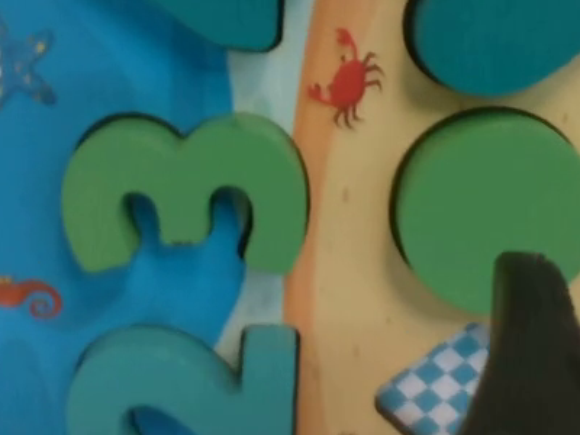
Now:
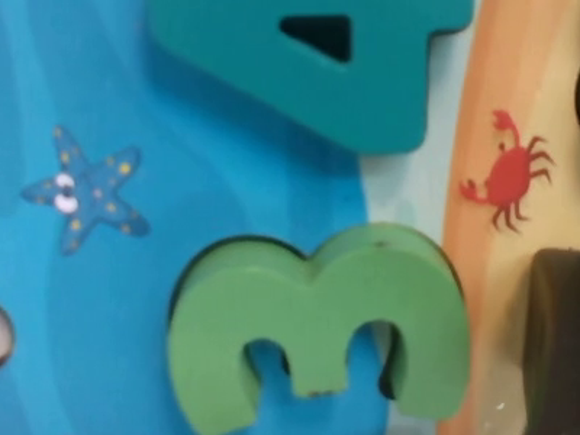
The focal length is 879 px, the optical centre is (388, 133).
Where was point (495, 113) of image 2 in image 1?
[338, 31]
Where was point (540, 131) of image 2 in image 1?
[374, 49]
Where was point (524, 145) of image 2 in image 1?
[360, 59]
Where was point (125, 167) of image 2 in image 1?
[40, 46]
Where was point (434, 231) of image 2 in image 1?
[286, 123]
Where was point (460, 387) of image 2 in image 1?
[295, 249]
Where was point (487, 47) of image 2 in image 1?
out of view
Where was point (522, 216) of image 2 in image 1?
[358, 117]
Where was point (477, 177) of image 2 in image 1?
[323, 82]
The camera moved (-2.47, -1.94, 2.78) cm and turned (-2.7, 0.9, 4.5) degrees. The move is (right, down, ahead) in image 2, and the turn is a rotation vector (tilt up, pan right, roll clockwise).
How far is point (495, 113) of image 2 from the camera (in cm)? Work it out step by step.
Match in image 1: (338, 31)
Lens distortion: small
With the camera's turn undone = (338, 31) rotated by (2.7, -0.9, -4.5) degrees = (314, -7)
Parallax in x = 314 - 495 = -181 px
Pixels from centre = 314 - 388 = -74 px
Depth = (focal length × move right - pixels from centre × move ahead) / parallax = (879 × (-2.47) - (-74) × 2.78) / (-181) = (-2171.13 - (-205.72)) / (-181) = -1965.41 / (-181) = 10.9 cm
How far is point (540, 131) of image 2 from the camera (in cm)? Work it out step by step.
Match in image 1: (374, 49)
Lens distortion: small
With the camera's turn undone = (374, 49) rotated by (2.7, -0.9, -4.5) degrees = (352, 9)
Parallax in x = 352 - 540 = -188 px
Pixels from centre = 352 - 388 = -36 px
Depth = (focal length × move right - pixels from centre × move ahead) / parallax = (879 × (-2.47) - (-36) × 2.78) / (-188) = (-2171.13 - (-100.08)) / (-188) = -2071.05 / (-188) = 11.0 cm
